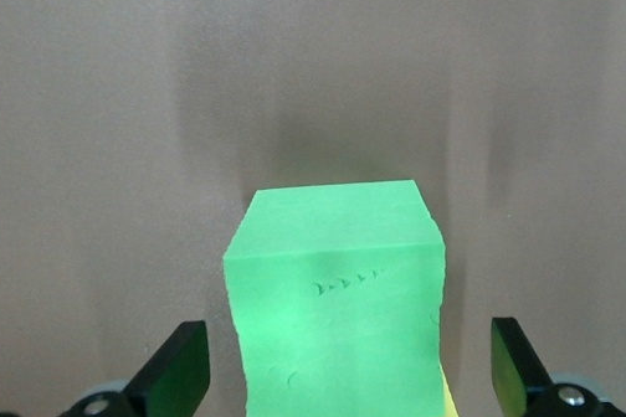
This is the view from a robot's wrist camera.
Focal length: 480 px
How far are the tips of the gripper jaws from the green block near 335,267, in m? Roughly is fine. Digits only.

0.05

